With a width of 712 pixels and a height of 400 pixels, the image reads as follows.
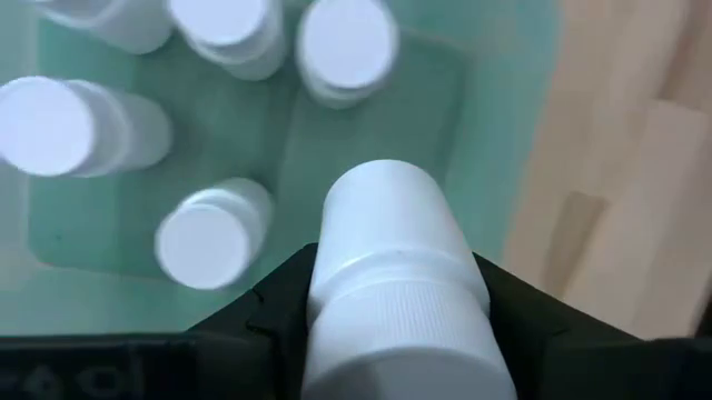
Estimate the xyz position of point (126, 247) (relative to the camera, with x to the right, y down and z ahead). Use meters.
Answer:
(-0.142, 0.027, 0.219)

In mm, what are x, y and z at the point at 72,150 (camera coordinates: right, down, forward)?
(-114, -21, 143)

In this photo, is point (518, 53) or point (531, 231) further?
point (531, 231)

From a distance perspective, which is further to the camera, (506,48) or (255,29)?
(506,48)

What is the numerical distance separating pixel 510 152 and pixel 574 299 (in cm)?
12.3

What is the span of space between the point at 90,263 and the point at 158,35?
0.465 feet

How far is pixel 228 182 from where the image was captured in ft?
0.66

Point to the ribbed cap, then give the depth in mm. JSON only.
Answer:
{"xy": [403, 331], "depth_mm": 58}

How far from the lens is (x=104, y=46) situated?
0.652 feet

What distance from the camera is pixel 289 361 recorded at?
0.238 feet

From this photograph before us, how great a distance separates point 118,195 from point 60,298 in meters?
0.07

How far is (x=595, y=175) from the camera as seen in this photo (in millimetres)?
249

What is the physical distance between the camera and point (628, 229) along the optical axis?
259 millimetres

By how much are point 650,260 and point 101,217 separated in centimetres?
37.8

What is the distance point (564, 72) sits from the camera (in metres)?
0.23

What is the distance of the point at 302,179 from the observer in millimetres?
225

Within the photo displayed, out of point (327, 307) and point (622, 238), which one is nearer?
point (327, 307)

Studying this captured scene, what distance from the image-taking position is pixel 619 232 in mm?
259
